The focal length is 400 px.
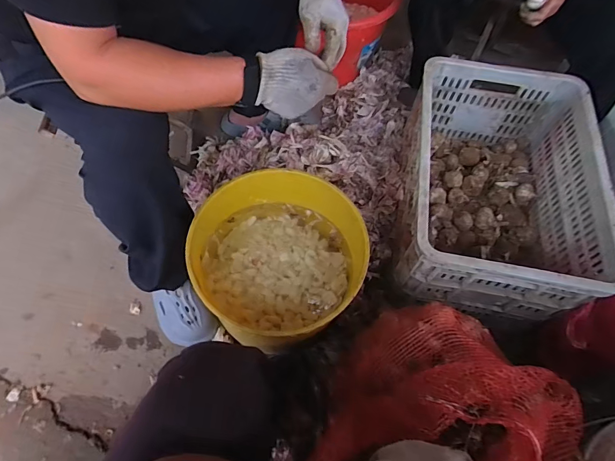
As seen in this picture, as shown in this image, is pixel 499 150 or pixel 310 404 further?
pixel 499 150

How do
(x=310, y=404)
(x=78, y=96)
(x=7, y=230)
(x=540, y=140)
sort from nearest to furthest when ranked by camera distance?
(x=78, y=96) < (x=310, y=404) < (x=7, y=230) < (x=540, y=140)

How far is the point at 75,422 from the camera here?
0.790 m

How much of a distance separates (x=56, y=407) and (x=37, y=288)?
11.03 inches

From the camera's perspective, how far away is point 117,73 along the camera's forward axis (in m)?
0.515

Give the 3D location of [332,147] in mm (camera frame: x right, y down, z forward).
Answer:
(58, -199, 966)

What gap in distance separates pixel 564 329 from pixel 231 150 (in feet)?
2.690

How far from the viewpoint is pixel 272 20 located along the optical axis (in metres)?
0.941

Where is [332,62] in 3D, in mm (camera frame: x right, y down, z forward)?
(44, -306, 738)

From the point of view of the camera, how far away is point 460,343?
661mm

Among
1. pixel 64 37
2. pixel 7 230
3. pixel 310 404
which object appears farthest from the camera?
pixel 7 230

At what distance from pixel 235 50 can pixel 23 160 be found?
0.653 metres

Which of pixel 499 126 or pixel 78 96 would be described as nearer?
pixel 78 96

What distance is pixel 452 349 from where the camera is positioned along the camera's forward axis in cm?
67.0

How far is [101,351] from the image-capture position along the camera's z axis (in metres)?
0.869

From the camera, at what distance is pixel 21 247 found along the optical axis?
3.102 feet

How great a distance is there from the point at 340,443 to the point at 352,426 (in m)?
0.027

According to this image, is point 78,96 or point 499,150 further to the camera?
point 499,150

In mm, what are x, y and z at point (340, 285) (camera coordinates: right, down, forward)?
(66, 111, 823)

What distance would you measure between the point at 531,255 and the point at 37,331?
3.883 ft

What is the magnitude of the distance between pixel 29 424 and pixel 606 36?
159.5 centimetres

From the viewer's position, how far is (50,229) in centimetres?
97.8

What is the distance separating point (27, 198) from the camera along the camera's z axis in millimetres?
1006
